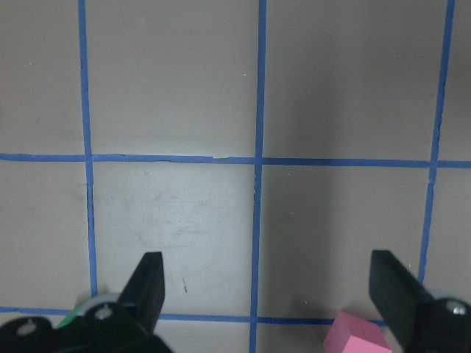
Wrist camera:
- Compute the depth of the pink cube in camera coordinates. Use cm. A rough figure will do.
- 45 centimeters.
